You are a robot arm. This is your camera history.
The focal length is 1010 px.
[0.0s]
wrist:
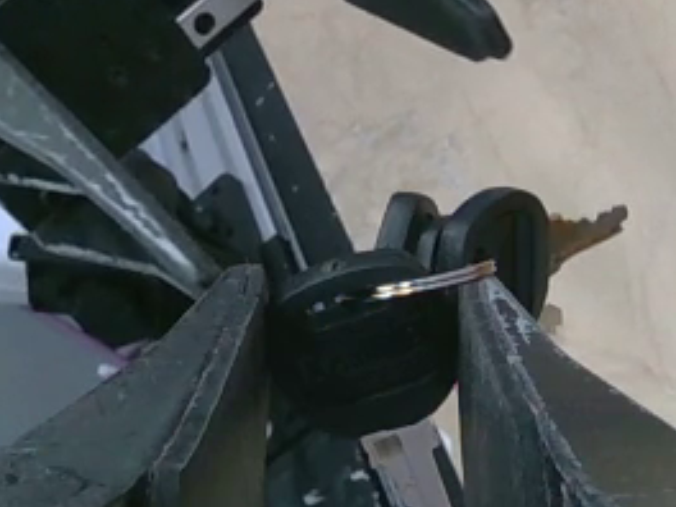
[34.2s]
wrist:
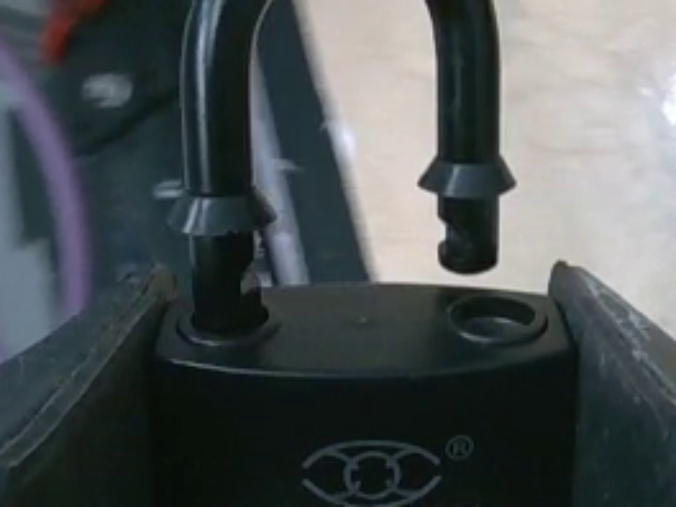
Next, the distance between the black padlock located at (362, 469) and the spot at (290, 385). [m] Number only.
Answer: 0.012
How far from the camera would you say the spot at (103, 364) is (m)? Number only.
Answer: 0.104
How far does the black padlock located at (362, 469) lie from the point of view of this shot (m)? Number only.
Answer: 0.112
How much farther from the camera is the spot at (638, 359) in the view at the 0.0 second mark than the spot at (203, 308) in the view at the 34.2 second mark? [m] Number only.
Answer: 0.312
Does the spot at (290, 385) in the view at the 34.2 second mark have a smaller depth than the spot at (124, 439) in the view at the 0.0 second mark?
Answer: No.
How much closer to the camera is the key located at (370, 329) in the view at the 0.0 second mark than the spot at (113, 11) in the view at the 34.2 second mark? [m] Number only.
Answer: 0.260
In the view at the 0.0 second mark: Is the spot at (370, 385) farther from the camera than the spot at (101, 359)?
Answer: No.
